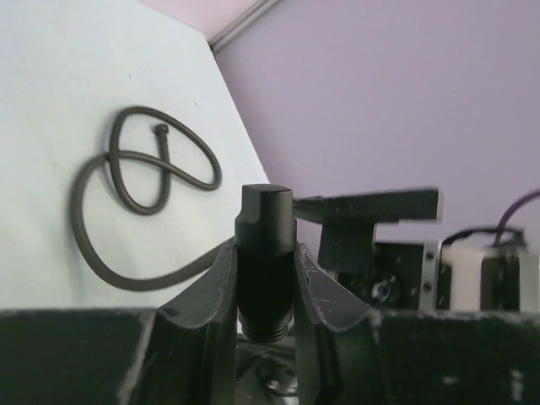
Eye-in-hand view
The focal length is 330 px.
distance from the black pipe fitting seen at (266, 254) to the spot at (397, 35) is roughly 784 millimetres
Relative to the camera, the black pipe fitting seen at (266, 254) sits at a depth of 129 millimetres.
The estimated distance from the spot at (479, 56) to the spot at (78, 229) is 794 millimetres.
